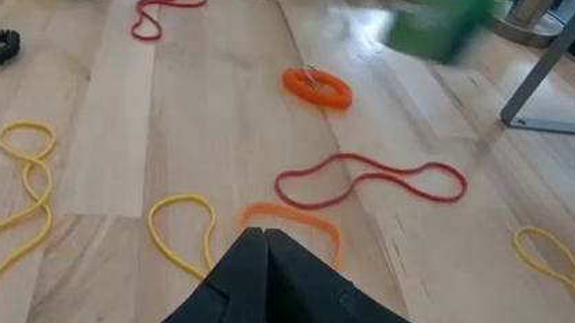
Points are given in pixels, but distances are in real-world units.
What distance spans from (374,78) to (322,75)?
2.57 inches

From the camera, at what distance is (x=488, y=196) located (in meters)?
0.34

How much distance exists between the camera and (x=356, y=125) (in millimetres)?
363

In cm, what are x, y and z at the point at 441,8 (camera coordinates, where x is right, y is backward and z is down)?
(9.9, -30.6, -9.9)

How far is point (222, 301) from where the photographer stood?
2.63 inches

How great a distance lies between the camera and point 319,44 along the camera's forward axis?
0.46 meters

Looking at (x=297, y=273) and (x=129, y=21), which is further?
(x=129, y=21)

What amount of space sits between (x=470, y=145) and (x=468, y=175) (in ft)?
0.14

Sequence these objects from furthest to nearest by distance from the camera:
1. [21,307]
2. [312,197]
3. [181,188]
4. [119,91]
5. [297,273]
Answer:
1. [119,91]
2. [312,197]
3. [181,188]
4. [21,307]
5. [297,273]

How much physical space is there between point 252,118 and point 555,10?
1.725ft

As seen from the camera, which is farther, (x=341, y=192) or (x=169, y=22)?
(x=169, y=22)

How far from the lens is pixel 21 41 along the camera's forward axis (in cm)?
33.3

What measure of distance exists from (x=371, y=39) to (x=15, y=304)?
17.14 inches

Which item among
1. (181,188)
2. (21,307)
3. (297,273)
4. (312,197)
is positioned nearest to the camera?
(297,273)

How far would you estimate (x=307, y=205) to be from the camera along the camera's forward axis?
278 millimetres

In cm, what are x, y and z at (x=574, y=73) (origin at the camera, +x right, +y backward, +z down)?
(33.6, -57.4, -10.4)

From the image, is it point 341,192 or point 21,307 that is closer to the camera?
point 21,307

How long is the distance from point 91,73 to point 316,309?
1.032 ft

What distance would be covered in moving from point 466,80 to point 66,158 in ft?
1.30

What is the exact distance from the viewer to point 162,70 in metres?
0.35

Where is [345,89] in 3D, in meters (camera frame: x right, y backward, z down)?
(0.048, -0.389, -0.061)

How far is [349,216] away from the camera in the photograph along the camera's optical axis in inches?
11.07

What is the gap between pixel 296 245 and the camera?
94mm
